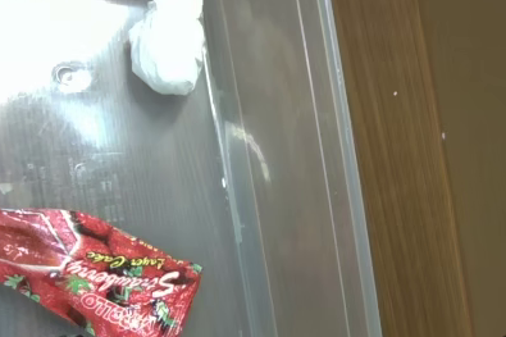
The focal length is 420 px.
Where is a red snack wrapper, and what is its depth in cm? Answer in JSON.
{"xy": [53, 253], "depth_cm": 19.2}
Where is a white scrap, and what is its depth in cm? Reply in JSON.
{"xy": [165, 36], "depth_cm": 22.6}
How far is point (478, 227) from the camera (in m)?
0.388
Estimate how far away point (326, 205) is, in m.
0.212
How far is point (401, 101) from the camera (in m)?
0.397
